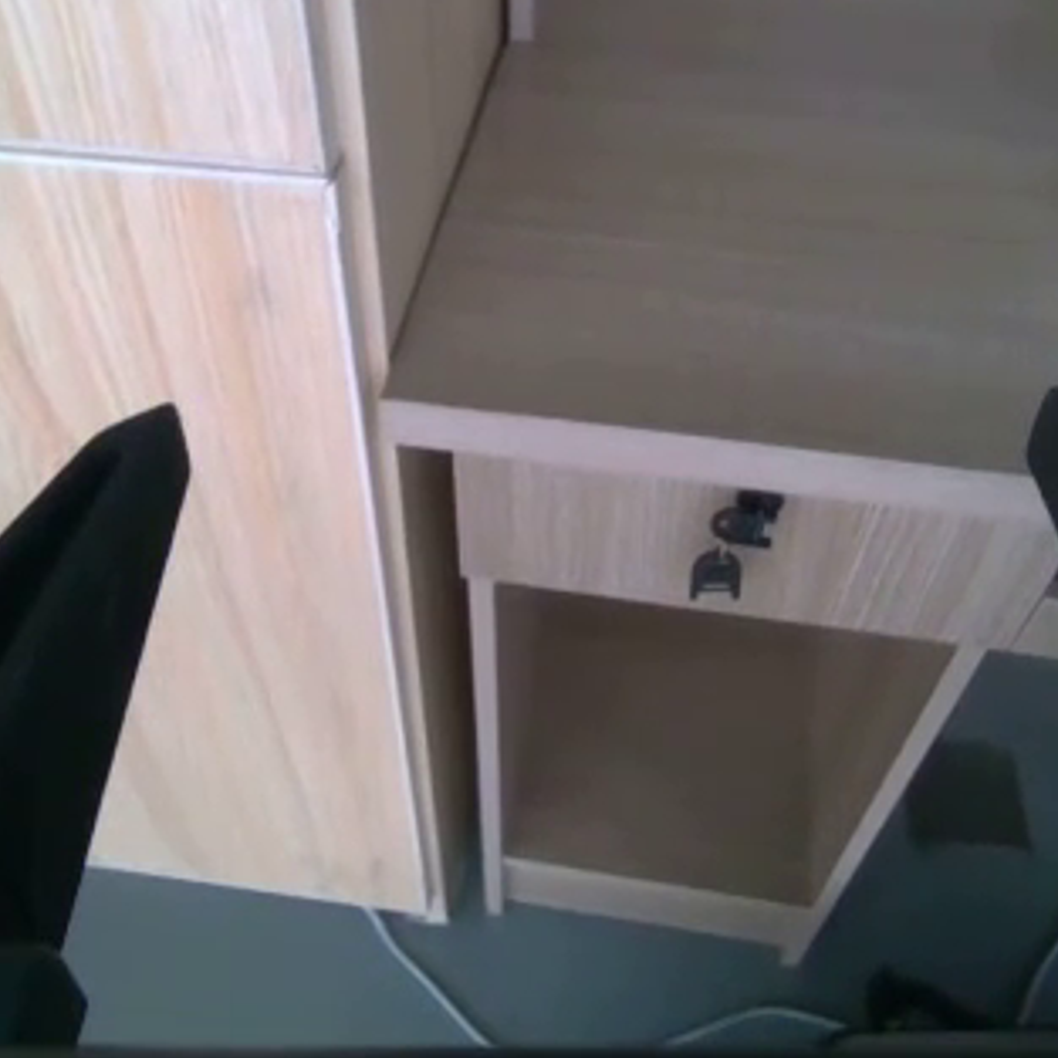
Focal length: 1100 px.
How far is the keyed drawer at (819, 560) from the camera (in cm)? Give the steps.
Physical size ≈ 29.2 cm
Edges: (460, 512), (1043, 590)
Size in pixels = √((1043 − 460)² + (590 − 512)²) = 588 px
Depth = focal length × physical size / size in pixels = 1100 × 29.2 / 588 = 54.6 cm
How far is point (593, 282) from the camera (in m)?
0.549
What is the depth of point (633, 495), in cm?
52.3
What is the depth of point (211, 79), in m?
0.388
